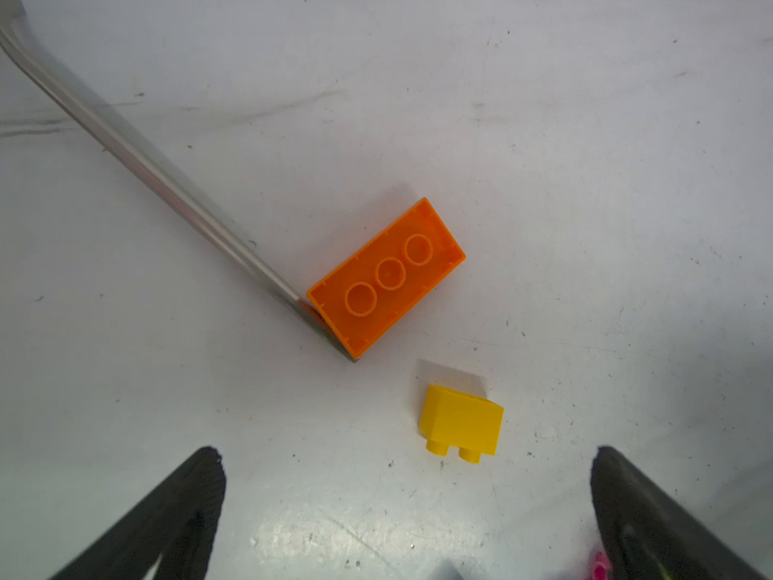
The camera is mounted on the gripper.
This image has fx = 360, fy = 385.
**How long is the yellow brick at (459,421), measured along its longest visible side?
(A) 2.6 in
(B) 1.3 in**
B

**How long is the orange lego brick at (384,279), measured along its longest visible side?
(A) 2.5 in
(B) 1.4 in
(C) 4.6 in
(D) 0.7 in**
A

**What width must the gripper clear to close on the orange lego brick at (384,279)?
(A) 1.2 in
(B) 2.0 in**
A

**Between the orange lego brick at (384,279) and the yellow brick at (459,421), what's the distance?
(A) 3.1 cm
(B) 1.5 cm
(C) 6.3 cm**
C

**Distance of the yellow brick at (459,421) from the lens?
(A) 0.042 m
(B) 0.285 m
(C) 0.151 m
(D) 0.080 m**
C

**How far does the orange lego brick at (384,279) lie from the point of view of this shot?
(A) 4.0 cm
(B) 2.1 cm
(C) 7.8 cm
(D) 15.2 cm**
D

